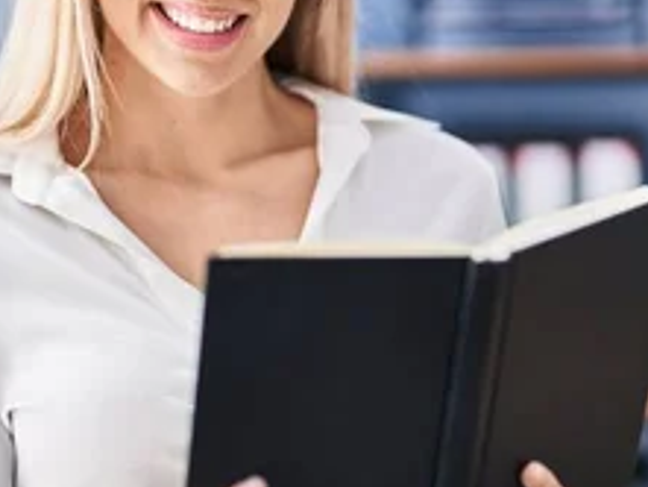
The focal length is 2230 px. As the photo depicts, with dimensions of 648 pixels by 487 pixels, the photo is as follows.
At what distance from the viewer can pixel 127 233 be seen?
1.26m

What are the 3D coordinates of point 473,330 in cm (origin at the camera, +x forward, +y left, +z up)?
(110, -7, -4)

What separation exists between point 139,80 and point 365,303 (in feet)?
1.05

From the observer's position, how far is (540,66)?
2890 mm

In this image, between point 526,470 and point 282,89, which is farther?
point 282,89

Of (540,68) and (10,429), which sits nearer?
(10,429)

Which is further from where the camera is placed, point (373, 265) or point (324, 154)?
point (324, 154)

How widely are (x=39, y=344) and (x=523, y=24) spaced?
1891mm

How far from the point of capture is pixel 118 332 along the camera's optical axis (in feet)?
4.04

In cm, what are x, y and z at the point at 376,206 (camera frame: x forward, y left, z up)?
(135, -3, 2)

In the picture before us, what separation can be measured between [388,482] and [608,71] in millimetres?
1824

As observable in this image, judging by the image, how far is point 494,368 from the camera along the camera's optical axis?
43.9 inches

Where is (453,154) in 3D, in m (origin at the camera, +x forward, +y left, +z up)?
(1.41, -0.08, 0.06)

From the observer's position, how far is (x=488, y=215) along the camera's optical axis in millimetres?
1408

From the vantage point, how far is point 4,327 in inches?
47.6

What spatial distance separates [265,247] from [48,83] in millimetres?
287

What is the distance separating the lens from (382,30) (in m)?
3.16

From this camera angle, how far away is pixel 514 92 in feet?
10.4

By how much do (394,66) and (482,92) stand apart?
290mm

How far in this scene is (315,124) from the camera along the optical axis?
1407 millimetres

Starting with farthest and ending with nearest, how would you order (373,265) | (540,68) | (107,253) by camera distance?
(540,68), (107,253), (373,265)

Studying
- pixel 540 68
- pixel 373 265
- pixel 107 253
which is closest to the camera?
pixel 373 265

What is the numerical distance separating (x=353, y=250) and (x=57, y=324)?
0.23 meters
